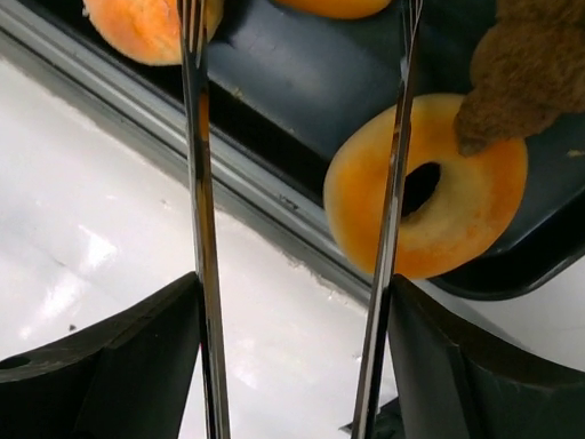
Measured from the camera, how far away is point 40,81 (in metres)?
0.28

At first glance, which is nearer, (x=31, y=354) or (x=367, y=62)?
(x=31, y=354)

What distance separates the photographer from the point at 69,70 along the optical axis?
0.28m

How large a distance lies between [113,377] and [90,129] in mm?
240

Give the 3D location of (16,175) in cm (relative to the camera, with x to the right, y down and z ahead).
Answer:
(-19.9, -3.2, 33.0)

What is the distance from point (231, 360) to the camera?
371 millimetres

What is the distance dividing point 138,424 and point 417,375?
62mm

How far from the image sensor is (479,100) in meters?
0.17

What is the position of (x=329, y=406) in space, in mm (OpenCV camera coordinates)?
(31, 154, 365)

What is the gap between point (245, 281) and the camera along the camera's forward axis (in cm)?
31.7

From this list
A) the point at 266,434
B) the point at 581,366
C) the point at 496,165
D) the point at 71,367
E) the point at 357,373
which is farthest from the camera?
the point at 266,434

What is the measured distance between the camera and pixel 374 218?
20.2 centimetres

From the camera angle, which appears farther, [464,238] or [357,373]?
[357,373]

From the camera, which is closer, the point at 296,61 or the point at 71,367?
the point at 71,367

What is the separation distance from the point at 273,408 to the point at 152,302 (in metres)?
0.31

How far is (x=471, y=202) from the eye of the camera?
0.20 metres

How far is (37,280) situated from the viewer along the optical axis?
15.55 inches

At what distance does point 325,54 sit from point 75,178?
7.73 inches

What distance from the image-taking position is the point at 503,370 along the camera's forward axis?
6.8cm

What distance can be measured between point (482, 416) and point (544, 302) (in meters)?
0.23

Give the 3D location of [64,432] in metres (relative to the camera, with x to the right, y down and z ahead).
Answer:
(-0.034, 0.032, 0.068)

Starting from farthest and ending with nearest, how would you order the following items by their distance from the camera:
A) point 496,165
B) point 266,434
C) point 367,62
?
point 266,434 → point 367,62 → point 496,165

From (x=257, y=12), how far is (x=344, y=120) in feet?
0.23
